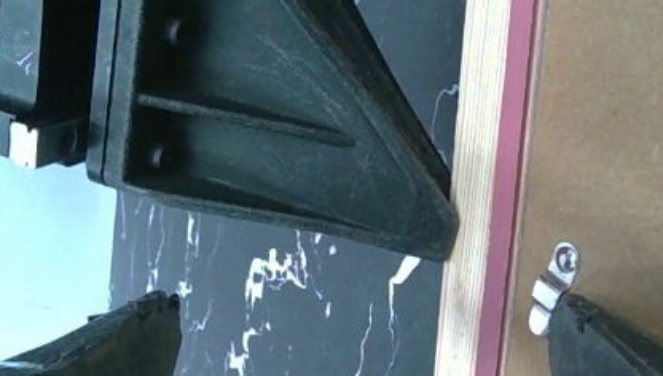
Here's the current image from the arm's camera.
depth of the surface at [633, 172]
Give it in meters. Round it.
0.13 m.
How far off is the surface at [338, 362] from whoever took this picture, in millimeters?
257 mm.
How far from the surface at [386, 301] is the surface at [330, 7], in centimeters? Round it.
11 cm.
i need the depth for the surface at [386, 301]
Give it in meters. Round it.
0.23 m.
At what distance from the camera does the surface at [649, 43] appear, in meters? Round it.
0.13 m.
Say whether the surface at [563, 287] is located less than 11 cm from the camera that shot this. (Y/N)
N.
